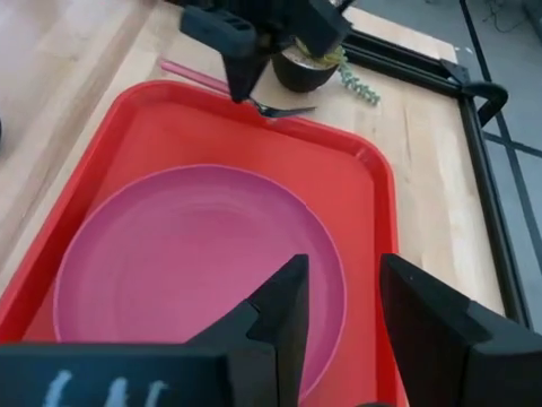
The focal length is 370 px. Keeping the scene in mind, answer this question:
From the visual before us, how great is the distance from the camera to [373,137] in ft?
1.74

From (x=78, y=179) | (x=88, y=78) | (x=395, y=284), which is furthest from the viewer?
(x=88, y=78)

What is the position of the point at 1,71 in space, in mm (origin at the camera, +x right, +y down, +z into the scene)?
(-299, -147, 439)

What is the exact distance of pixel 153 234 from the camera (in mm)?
363

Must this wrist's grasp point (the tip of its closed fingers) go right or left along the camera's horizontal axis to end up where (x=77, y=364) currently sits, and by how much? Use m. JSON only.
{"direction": "left", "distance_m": 0.041}

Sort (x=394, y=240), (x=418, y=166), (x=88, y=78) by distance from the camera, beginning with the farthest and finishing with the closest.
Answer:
(x=418, y=166) > (x=88, y=78) > (x=394, y=240)

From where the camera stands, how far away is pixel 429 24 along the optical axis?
2642 mm

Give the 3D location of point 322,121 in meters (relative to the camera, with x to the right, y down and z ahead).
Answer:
(0.075, -0.117, 0.520)

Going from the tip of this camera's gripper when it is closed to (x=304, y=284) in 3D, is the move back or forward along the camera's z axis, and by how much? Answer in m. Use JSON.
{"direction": "back", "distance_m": 0.022}

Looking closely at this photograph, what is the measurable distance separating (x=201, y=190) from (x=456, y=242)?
1.087 ft

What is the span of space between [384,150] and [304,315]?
471 mm

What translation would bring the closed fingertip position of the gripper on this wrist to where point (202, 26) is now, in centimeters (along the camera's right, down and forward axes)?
(-7.2, -15.2, 17.3)

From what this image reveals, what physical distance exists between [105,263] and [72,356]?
1.068 ft

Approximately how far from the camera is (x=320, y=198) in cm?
44.5

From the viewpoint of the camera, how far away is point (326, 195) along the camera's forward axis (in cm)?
45.1

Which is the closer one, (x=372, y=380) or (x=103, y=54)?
(x=372, y=380)

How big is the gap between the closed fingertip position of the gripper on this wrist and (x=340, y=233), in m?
0.32

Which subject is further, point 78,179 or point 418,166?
point 418,166

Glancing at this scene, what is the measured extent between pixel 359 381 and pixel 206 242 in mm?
201

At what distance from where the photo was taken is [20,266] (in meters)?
0.32

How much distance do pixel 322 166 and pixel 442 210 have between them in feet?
0.59

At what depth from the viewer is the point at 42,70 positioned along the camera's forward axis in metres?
0.45

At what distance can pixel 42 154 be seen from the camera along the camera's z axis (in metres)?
0.40

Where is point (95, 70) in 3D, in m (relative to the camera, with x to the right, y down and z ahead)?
(-0.214, -0.163, 0.471)

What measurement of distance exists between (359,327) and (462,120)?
1.431 ft

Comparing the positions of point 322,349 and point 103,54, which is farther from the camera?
point 103,54

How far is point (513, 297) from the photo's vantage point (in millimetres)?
417
